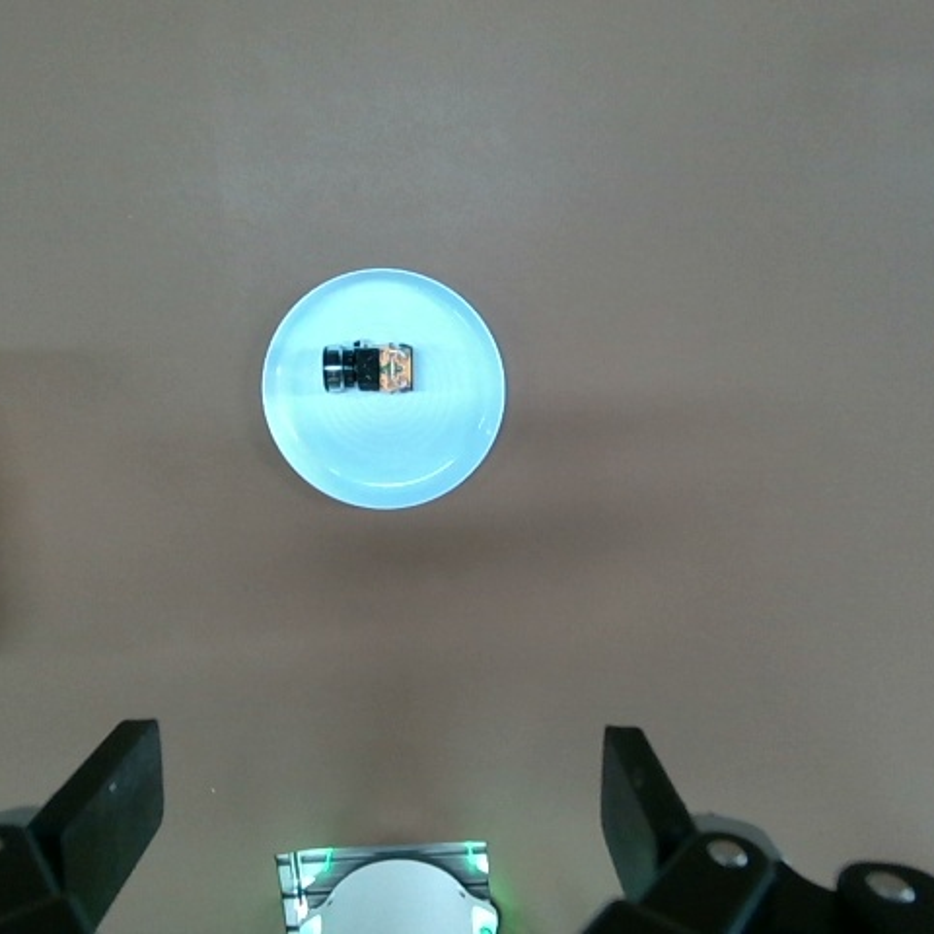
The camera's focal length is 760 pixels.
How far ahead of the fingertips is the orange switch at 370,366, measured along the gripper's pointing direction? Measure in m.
0.409 m
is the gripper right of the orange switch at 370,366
Yes
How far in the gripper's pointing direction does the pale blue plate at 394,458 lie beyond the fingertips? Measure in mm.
445 mm
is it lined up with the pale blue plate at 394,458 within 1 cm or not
No
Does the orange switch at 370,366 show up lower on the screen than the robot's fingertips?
No
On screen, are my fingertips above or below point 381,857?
Above
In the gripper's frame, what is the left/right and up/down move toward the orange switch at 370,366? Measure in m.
Left 0.036 m; up 0.090 m
